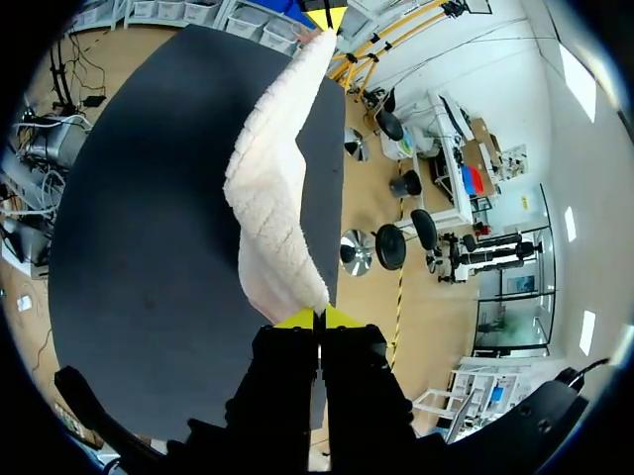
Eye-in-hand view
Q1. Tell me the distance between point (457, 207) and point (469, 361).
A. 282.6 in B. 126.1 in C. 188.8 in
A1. B

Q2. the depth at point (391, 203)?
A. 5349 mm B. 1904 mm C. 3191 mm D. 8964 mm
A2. B

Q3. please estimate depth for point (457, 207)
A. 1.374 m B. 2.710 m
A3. A

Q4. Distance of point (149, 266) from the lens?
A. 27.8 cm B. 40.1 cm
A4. A

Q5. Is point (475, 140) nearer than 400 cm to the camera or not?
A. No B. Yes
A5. B

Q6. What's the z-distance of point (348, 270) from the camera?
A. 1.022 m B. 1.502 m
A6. B

